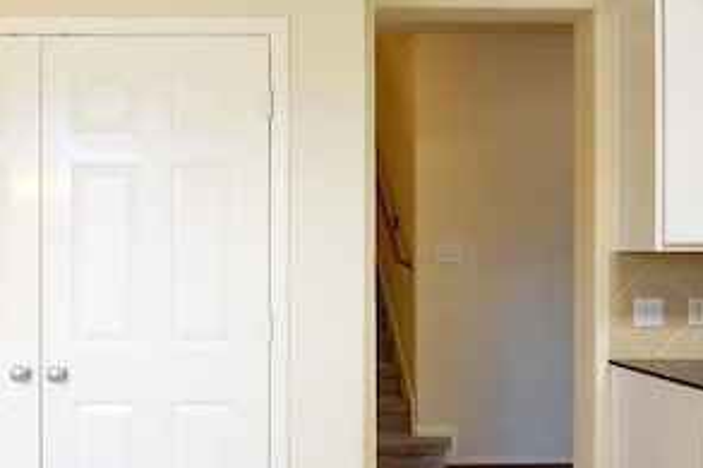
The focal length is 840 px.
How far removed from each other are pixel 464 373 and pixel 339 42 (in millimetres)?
3326

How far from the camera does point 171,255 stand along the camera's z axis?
2798mm

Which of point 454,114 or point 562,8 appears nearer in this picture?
point 562,8

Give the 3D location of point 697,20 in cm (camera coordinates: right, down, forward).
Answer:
(129, -79, 333)

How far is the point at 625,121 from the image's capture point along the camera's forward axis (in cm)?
363

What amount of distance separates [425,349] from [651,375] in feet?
7.95

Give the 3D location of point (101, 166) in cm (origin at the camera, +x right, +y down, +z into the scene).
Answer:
(-84, -22, 280)

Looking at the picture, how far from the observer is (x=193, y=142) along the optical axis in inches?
111

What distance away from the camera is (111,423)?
2761 millimetres

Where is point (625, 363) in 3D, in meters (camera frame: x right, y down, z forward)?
(1.14, 0.55, 3.61)

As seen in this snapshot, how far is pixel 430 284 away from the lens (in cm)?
575

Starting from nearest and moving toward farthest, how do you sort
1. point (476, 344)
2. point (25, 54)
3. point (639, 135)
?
point (25, 54) → point (639, 135) → point (476, 344)

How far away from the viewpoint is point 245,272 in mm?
2821

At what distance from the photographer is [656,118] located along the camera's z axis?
3329 millimetres

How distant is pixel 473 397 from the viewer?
5.69 metres

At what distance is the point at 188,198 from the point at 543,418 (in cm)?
369

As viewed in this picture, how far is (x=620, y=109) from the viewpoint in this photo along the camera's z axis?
12.1ft

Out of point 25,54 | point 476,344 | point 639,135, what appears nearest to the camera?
point 25,54

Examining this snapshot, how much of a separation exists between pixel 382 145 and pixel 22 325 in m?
4.72

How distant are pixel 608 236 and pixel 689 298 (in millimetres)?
449

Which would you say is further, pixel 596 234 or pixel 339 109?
pixel 596 234

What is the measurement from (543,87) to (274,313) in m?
3.68

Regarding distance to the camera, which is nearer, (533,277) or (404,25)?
(404,25)
